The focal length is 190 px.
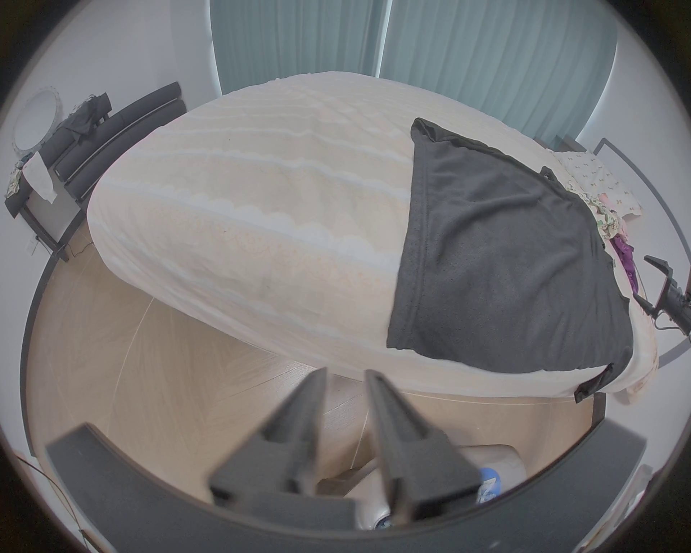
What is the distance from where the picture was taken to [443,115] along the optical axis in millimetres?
380

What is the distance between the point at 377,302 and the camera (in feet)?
0.400

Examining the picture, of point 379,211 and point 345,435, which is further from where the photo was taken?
point 345,435

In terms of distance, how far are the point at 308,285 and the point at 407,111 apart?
46.7cm

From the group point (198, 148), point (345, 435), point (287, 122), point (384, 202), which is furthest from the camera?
point (345, 435)

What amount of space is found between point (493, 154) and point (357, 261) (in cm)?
38.7

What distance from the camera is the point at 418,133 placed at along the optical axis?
0.234 metres

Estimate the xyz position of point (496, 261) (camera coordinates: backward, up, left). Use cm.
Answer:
(-12.2, 1.1, -11.9)

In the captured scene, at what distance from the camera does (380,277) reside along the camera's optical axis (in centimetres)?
12.1

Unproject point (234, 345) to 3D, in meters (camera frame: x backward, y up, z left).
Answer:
(-0.466, -0.196, 0.313)

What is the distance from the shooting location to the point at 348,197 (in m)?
0.145

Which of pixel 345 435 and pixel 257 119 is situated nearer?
pixel 257 119

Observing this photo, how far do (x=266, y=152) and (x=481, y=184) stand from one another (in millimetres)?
254

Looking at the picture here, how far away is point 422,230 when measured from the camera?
0.436 feet

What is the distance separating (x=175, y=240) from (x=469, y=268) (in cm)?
24.5

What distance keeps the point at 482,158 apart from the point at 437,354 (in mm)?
320

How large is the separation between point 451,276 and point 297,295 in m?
0.108

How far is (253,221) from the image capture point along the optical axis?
129mm

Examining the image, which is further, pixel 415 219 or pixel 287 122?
pixel 287 122

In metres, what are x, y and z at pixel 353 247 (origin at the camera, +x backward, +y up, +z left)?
(-0.125, 0.019, -0.006)

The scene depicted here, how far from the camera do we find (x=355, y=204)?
5.60 inches

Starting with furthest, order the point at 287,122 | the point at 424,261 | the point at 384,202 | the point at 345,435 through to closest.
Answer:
the point at 345,435, the point at 287,122, the point at 384,202, the point at 424,261

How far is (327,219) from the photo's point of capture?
5.20 inches
